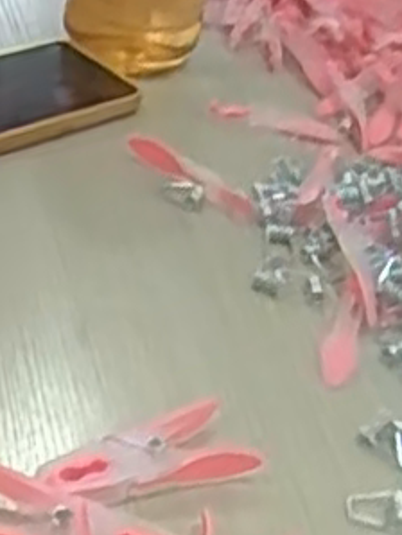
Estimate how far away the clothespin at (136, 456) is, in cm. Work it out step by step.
Endpoints: (55, 488), (251, 450)
Physical span ~ 7.1 cm
Span in the image = sqrt((251 - 55)**2 + (488 - 450)**2) = 200 px
Focal length ~ 1110 px
Depth = focal length * physical span / span in the image = 1110 * 7.1 / 200 = 39.4 cm
